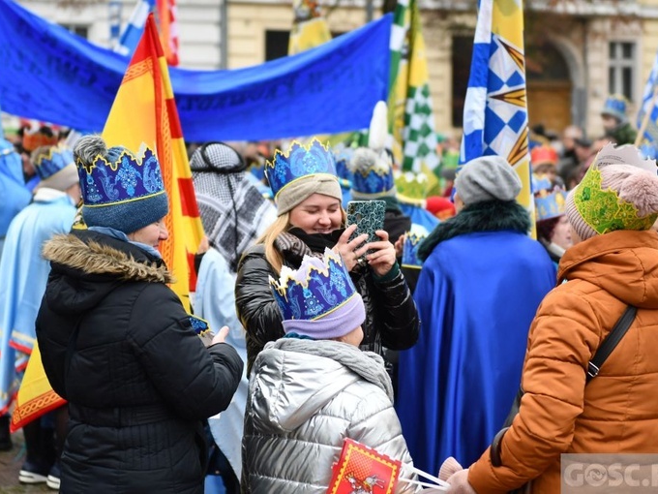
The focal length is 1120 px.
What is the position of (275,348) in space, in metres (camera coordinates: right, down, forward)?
(-0.17, 0.32, 3.50)

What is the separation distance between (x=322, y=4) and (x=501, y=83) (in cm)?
2015

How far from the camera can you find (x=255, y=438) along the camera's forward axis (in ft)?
11.5

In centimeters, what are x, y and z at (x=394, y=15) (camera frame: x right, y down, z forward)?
(56, -199, 963)

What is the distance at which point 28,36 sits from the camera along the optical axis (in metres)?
7.39

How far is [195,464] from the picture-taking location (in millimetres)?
3647

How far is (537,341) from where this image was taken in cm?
337

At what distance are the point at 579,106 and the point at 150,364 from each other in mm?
30210

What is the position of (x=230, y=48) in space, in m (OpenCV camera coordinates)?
(-2.58, -5.20, 29.33)

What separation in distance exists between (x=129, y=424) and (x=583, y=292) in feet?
4.79

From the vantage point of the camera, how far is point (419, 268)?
236 inches

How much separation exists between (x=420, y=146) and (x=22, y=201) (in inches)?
137

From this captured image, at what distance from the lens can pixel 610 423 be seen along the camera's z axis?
339 cm

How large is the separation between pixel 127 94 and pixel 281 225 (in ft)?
3.47

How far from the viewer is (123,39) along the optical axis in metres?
9.05

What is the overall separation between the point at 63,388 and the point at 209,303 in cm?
202

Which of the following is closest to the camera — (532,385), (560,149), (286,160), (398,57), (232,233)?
(532,385)

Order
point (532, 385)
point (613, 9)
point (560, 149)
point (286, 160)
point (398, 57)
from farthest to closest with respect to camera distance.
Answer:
point (613, 9) > point (560, 149) > point (398, 57) > point (286, 160) > point (532, 385)

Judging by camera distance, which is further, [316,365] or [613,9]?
[613,9]

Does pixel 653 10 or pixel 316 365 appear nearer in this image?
pixel 316 365

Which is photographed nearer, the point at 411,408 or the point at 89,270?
the point at 89,270

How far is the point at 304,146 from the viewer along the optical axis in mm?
4612

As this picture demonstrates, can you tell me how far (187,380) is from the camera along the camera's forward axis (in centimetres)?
343
